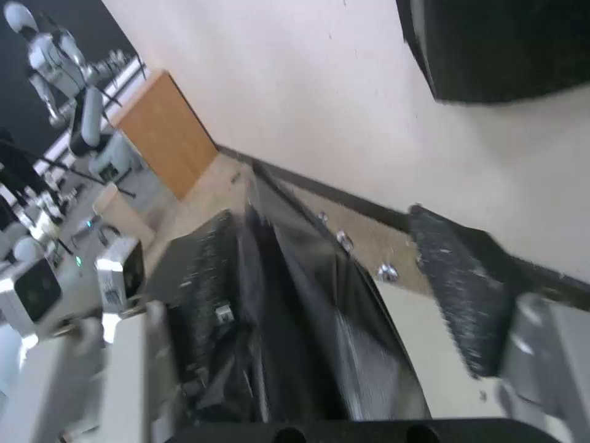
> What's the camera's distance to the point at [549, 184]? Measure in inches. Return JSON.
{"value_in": 16.6}
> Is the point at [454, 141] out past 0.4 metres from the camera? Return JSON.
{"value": true}
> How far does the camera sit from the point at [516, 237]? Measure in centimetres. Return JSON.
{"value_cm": 52.5}
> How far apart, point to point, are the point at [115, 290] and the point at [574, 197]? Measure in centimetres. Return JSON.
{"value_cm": 57.2}
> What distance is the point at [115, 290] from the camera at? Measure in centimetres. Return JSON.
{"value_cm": 26.0}
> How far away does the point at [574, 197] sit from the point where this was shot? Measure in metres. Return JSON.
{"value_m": 0.409}
